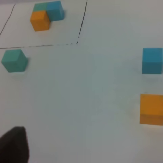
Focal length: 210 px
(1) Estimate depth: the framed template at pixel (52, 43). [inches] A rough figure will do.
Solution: 22 inches
